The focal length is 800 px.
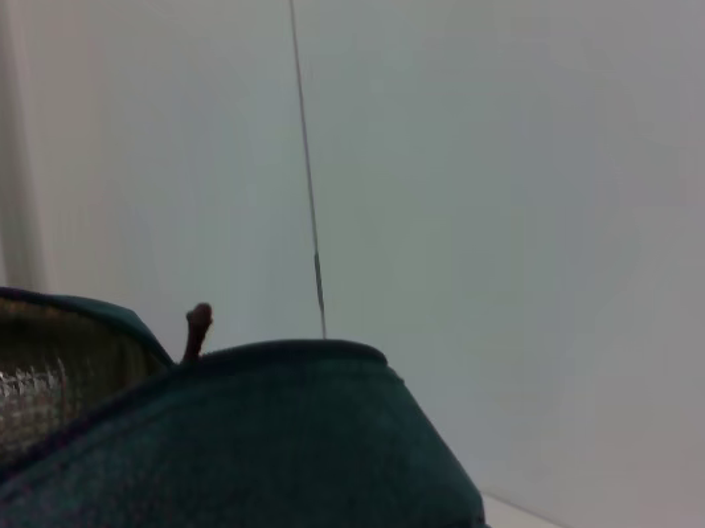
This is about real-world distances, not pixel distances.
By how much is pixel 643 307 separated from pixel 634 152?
0.073 meters

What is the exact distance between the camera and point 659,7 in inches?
13.34

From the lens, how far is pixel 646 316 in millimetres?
381

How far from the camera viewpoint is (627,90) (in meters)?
0.357

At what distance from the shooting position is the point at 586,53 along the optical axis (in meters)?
0.365

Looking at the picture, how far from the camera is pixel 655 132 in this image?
1.161 ft

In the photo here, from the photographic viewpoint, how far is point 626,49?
353mm

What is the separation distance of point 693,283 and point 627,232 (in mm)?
37

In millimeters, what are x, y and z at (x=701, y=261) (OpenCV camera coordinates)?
(153, -1, 356)

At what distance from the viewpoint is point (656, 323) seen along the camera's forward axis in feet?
1.239

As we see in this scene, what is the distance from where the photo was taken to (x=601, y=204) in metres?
0.380

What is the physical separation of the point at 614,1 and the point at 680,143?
67 millimetres

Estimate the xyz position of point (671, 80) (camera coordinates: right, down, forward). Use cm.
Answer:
(13.5, -7.8, 34.4)

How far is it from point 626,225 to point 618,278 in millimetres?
27
